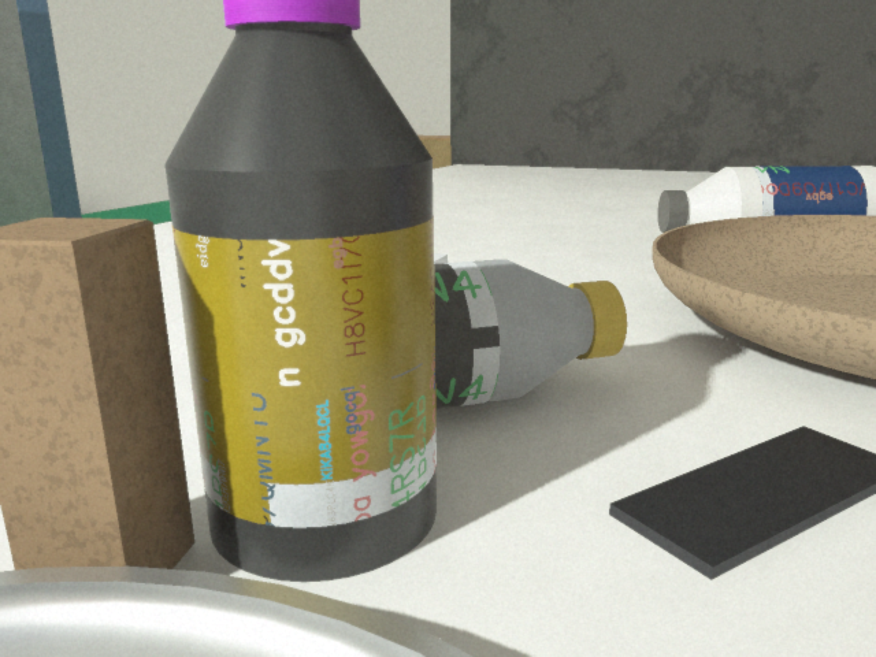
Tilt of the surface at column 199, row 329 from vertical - 0°
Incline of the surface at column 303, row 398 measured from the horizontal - 90°
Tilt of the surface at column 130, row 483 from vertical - 0°
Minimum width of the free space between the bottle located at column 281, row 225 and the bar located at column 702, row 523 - 1.9 in
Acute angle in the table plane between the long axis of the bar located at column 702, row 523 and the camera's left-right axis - 32°
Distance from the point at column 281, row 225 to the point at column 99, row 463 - 2.4 in
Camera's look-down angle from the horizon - 18°
